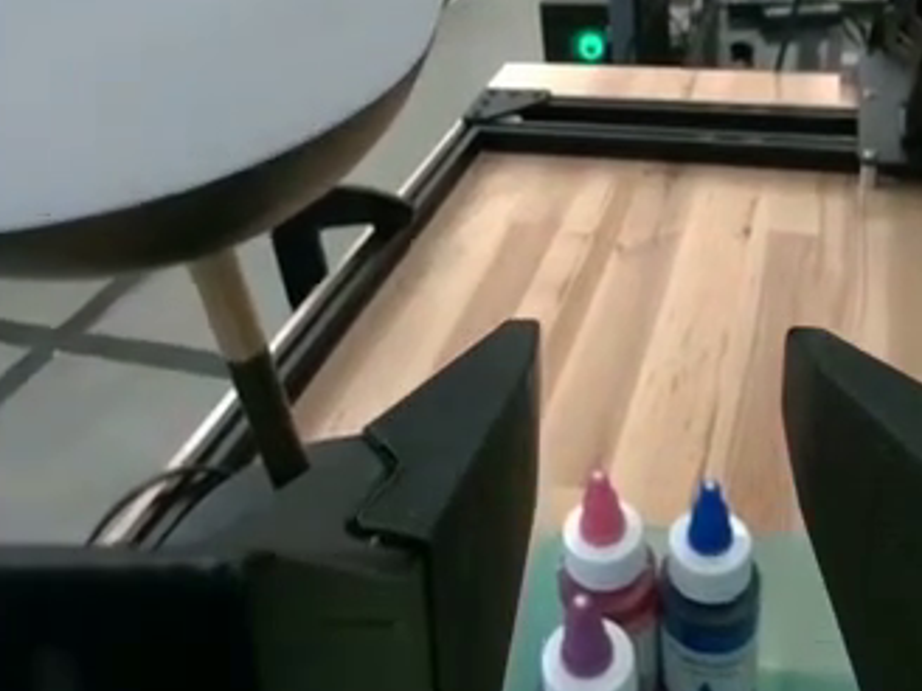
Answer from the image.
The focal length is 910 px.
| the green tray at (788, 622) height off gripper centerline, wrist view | 9.2 inches down |
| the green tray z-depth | 14.8 inches |
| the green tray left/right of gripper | right |
